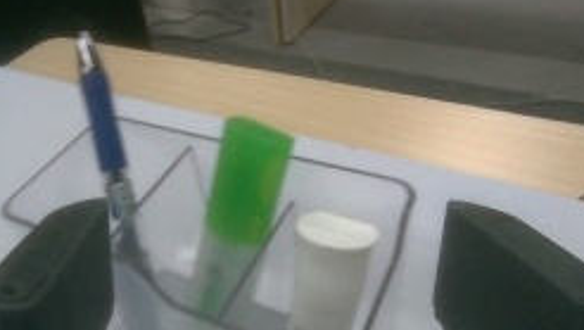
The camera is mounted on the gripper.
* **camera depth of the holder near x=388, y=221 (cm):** 17
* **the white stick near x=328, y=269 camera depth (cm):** 16
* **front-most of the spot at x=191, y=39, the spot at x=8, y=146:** spot at x=8, y=146
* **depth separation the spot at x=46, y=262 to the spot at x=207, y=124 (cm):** 30
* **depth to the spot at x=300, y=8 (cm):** 184
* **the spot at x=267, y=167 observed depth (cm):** 16
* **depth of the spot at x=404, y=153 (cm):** 37
